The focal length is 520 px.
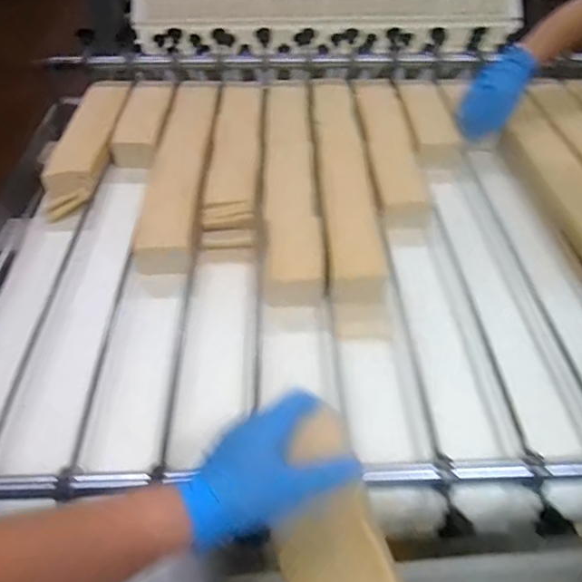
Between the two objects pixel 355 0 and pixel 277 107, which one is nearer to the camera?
pixel 277 107

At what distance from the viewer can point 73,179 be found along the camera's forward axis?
34.54 inches

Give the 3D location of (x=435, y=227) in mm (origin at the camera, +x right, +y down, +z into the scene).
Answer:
(226, -100, 817)

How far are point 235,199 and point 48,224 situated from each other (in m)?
0.306

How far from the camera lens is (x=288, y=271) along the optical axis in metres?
0.713

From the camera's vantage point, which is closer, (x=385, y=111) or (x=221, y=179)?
(x=221, y=179)

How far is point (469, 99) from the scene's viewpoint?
95.3cm

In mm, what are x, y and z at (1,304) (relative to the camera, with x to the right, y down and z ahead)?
(-405, 18, 731)

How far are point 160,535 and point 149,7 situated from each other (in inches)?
59.97

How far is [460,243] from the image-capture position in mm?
796

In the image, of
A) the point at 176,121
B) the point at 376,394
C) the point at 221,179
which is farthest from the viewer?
the point at 176,121

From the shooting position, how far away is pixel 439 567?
0.922 m

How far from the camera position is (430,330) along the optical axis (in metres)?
0.722

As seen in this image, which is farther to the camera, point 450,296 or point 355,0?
point 355,0

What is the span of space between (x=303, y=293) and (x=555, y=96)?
27.22 inches

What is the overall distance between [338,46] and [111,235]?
32.35 inches

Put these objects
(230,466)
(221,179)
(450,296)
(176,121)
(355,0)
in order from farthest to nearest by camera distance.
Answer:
1. (355,0)
2. (176,121)
3. (221,179)
4. (450,296)
5. (230,466)

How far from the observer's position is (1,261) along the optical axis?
0.755m

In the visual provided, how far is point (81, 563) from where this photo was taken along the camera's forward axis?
0.349m

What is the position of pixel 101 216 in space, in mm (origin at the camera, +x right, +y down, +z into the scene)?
(-309, -122, 851)

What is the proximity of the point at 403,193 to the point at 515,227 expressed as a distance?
180mm

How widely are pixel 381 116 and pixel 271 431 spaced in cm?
72.7

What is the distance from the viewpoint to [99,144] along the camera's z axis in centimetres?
91.9
